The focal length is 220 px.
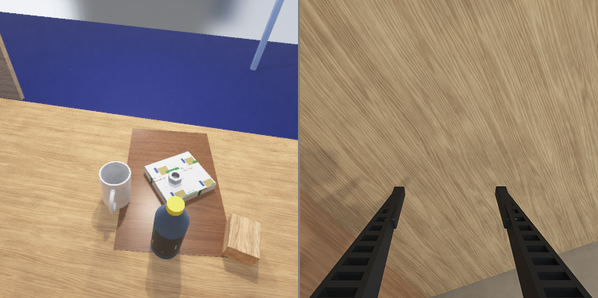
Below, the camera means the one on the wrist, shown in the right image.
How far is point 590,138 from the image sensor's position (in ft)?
1.05

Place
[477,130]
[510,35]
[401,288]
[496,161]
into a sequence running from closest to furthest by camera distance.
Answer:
[510,35] → [477,130] → [496,161] → [401,288]

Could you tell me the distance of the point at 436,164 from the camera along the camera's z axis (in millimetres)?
336

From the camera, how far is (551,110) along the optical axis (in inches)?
11.77

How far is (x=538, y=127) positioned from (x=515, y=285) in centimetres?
32.8

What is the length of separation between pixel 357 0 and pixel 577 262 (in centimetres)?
53.6

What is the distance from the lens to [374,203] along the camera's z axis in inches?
14.62

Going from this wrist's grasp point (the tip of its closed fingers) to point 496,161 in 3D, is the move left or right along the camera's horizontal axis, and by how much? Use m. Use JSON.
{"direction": "right", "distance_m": 0.072}

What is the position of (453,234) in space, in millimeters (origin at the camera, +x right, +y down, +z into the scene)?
(8, 160, 411)

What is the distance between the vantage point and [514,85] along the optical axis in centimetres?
28.2

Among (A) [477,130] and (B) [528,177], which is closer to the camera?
(A) [477,130]

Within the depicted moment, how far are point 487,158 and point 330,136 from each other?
0.23 m

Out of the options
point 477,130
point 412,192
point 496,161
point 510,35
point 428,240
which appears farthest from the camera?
point 428,240

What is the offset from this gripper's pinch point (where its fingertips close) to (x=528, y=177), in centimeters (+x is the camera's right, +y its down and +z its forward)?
(12.5, 1.7, 20.0)

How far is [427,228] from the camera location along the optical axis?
402mm

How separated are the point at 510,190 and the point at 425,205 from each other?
14.5 cm

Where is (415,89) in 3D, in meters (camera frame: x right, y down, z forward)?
(-0.043, -0.077, 0.282)

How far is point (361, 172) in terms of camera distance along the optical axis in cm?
34.2

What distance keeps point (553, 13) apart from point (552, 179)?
0.768 feet

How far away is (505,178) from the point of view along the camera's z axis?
13.84 inches

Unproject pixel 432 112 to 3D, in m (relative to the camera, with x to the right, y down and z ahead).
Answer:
(-0.023, -0.049, 0.297)

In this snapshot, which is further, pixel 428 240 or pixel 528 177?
pixel 428 240

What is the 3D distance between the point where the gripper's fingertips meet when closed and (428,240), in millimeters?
306

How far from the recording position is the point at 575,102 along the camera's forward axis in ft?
0.96

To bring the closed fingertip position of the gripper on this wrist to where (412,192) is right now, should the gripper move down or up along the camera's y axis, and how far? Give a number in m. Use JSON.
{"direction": "down", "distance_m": 0.043}

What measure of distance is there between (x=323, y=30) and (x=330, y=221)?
0.963 ft
